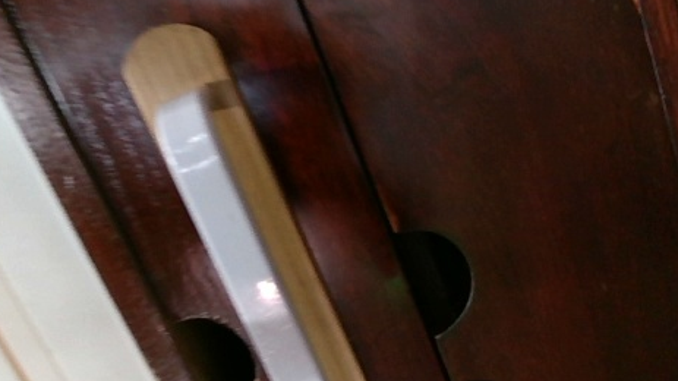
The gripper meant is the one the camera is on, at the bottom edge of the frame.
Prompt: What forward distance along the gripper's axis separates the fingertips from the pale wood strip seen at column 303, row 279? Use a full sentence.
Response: In the gripper's forward direction, the gap from the tips to the pale wood strip seen at column 303, row 279 measures 3.0 cm.

